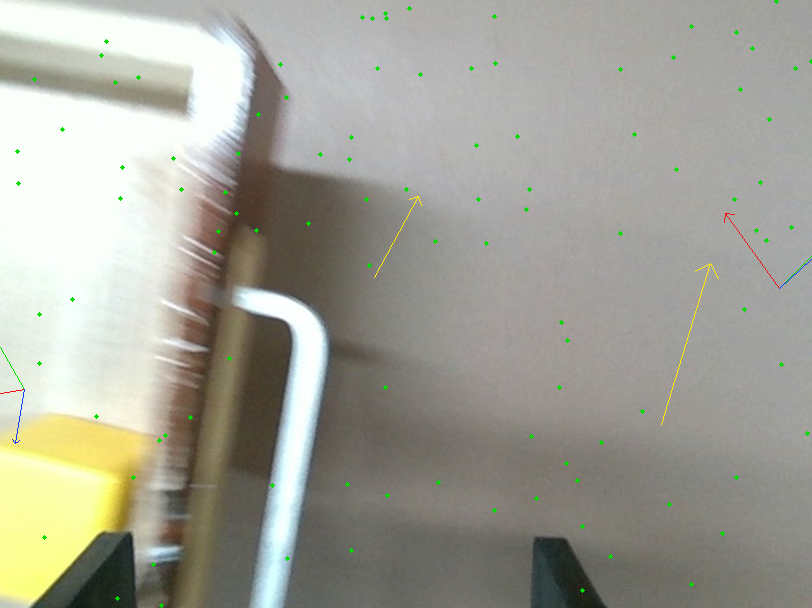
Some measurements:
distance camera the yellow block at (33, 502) 224 mm.
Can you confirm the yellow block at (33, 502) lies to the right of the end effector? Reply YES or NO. NO.
